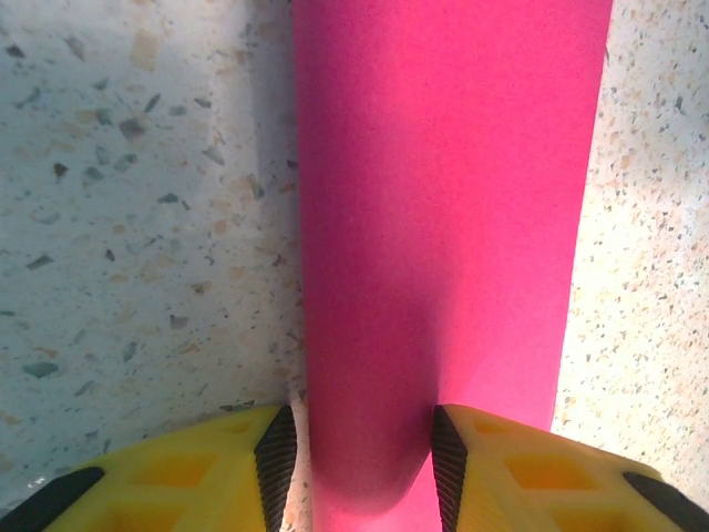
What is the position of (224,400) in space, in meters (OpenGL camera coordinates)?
(-0.026, -0.027, -0.085)

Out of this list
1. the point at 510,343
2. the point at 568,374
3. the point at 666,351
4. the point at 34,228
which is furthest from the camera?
the point at 666,351

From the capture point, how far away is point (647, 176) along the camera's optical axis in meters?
0.132

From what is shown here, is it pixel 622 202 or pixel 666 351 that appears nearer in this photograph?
pixel 622 202

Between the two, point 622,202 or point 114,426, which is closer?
point 114,426

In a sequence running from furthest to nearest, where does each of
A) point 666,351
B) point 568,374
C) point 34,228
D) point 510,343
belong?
point 666,351 > point 568,374 > point 510,343 > point 34,228

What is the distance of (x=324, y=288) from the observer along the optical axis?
7.2cm

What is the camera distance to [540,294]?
11.5cm

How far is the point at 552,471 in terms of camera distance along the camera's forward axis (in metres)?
0.066

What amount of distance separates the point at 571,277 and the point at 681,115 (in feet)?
0.209

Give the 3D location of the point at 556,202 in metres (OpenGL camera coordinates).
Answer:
(0.051, 0.016, -0.109)

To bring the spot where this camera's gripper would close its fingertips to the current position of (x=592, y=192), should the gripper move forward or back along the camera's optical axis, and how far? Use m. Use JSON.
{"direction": "forward", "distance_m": 0.028}

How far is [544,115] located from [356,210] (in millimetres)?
57

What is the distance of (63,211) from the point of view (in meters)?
0.064

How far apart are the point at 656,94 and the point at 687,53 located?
0.016 meters

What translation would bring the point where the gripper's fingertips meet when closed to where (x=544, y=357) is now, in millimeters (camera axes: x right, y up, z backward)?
(54, 7, -33)

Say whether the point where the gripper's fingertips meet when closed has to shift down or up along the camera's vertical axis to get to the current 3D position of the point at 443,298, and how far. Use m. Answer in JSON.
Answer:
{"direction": "up", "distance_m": 0.028}

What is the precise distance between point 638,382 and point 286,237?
0.517ft

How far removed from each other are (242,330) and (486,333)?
0.055 meters

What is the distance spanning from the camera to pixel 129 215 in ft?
0.224

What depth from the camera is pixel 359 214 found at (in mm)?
68

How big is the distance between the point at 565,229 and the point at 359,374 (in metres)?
0.074

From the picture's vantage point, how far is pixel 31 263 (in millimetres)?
64

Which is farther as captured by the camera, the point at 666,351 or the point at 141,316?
the point at 666,351

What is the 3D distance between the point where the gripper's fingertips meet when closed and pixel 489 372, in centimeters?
3.6

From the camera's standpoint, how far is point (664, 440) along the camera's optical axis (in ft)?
0.631

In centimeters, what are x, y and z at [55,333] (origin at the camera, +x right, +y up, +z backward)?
(-4.7, -1.1, -6.8)
